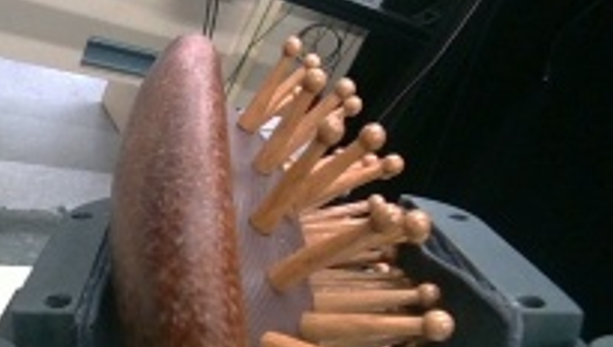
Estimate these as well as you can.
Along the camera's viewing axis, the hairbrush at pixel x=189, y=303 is 7.0 centimetres out.
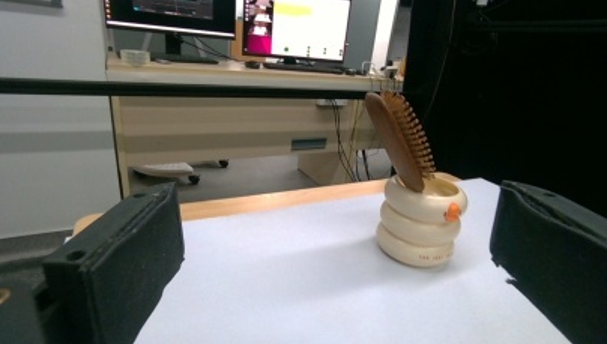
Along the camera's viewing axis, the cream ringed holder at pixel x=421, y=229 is 39.4 centimetres out.
